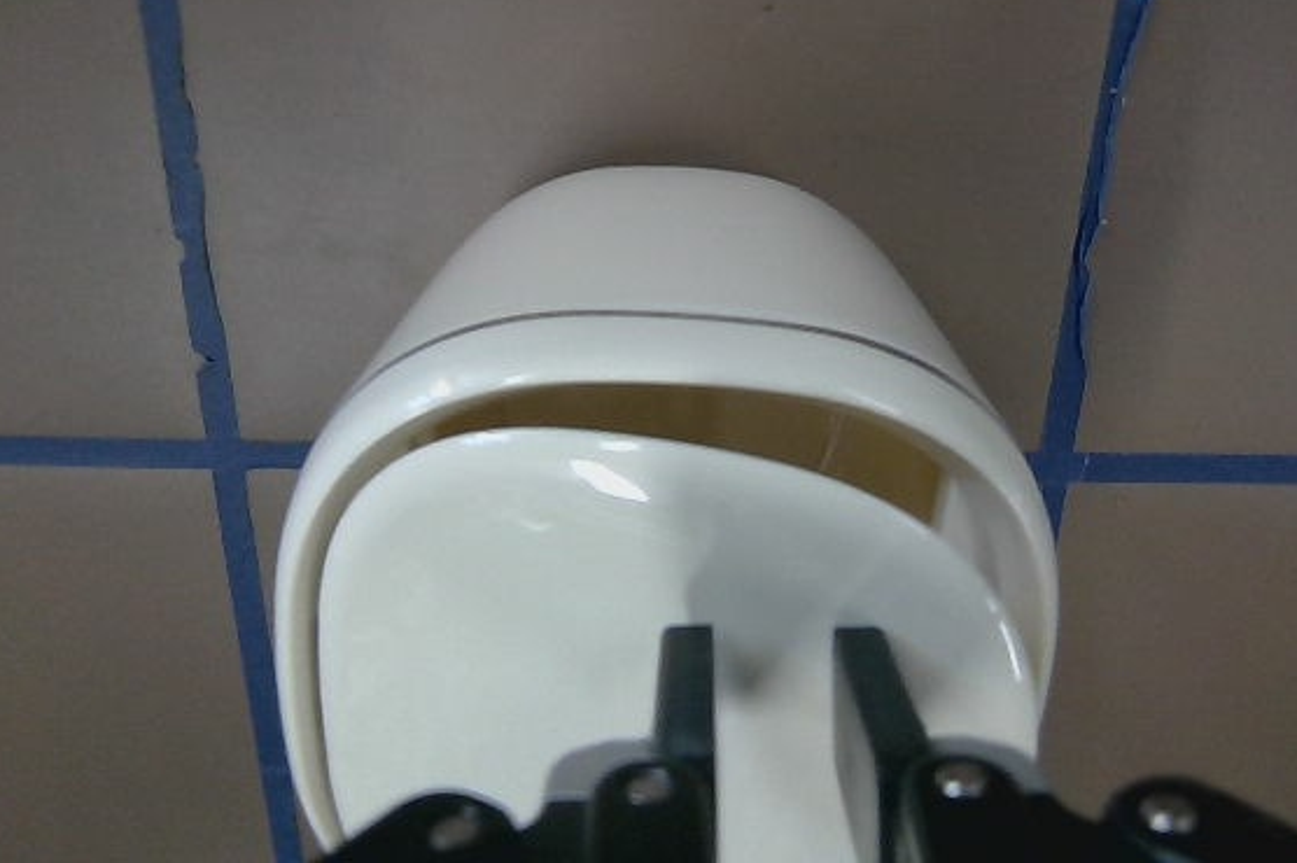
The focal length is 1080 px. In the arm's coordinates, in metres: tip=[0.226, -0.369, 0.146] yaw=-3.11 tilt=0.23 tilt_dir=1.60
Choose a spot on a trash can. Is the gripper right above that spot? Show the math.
Trash can: pixel (668, 306)
Spot straight below the gripper: (772, 675)
Offset right in the image ~ -0.015 m
Offset up in the image ~ 0.054 m
Image right, in the arm's axes = (cos(yaw), sin(yaw)) = (cos(-3.11), sin(-3.11)) = (-1.000, -0.032)
Image up, in the arm's axes = (-sin(yaw), cos(yaw)) = (0.032, -1.000)
Move = offset right * image right + offset up * image up = -0.015 * (-1.000, -0.032) + 0.054 * (0.032, -1.000) = (0.017, -0.054) m
New position = tip + move = (0.226, -0.369) + (0.017, -0.054) = (0.243, -0.423) m
Length of the move = sqrt(0.017**2 + (-0.054)**2) = 0.057 m
Lined up (within 0.02 m)? 0.057 >= 0.02, so no
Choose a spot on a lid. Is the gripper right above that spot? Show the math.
Lid: pixel (528, 609)
Spot straight below the gripper: (772, 675)
Offset right in the image ~ -0.037 m
Offset up in the image ~ 0.011 m
Image right, in the arm's axes = (cos(yaw), sin(yaw)) = (cos(-3.11), sin(-3.11)) = (-1.000, -0.032)
Image up, in the arm's axes = (-sin(yaw), cos(yaw)) = (0.032, -1.000)
Move = offset right * image right + offset up * image up = -0.037 * (-1.000, -0.032) + 0.011 * (0.032, -1.000) = (0.037, -0.010) m
New position = tip + move = (0.226, -0.369) + (0.037, -0.010) = (0.263, -0.379) m
Length of the move = sqrt(0.037**2 + (-0.010)**2) = 0.038 m
Lined up (within 0.02 m)? 0.038 >= 0.02, so no
